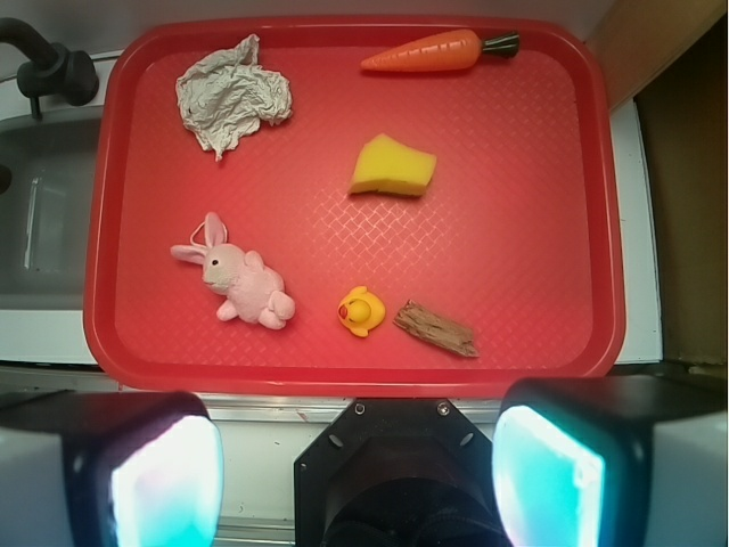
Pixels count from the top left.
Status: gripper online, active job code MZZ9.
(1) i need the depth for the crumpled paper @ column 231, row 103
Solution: 12.5 inches.
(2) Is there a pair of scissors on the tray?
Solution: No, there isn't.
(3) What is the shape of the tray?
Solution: The tray is a rectangle with rounded corners.
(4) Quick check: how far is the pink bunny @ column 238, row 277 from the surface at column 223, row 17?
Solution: 9.2 inches.
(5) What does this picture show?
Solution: A red tray beside a sink holds a crumpled piece of paper, a toy carrot, a yellow sponge, a pink plush bunny, a small rubber duck and a piece of wood or bark, with parts of a gripper at the bottom edge.
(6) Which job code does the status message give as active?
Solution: The active job code is MZZ9.
